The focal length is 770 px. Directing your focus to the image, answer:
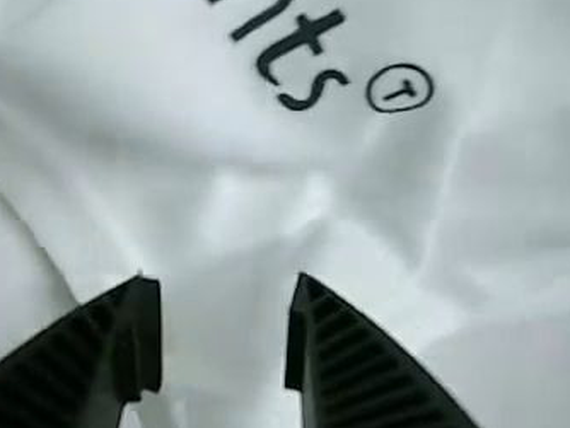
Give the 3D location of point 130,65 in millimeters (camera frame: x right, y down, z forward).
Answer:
(-32, -31, 158)

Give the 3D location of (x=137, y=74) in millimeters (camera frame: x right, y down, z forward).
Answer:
(-31, -29, 159)

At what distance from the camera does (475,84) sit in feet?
0.567

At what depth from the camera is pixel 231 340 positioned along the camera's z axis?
190 mm

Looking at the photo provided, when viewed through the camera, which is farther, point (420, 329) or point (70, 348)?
point (420, 329)

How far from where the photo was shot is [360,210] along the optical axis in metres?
0.182

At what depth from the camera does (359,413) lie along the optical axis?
0.098 meters

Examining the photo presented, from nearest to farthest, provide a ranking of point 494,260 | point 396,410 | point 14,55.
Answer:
1. point 396,410
2. point 14,55
3. point 494,260

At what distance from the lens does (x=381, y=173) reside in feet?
0.587

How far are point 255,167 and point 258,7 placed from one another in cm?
3.6

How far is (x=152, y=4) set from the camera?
155mm

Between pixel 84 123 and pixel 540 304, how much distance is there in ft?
0.387

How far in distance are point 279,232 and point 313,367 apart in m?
0.077

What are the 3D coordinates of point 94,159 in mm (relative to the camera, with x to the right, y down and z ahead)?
(-43, -12, 170)

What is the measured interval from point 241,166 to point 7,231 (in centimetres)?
5.7

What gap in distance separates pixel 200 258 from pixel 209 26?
0.181 ft

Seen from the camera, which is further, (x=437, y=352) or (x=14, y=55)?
(x=437, y=352)

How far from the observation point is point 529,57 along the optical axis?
0.172m

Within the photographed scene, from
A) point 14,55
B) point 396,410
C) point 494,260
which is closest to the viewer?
point 396,410

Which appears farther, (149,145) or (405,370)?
(149,145)

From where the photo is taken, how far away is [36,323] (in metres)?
0.186

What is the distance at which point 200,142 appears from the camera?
16.9 cm

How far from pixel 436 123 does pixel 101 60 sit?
2.93 inches
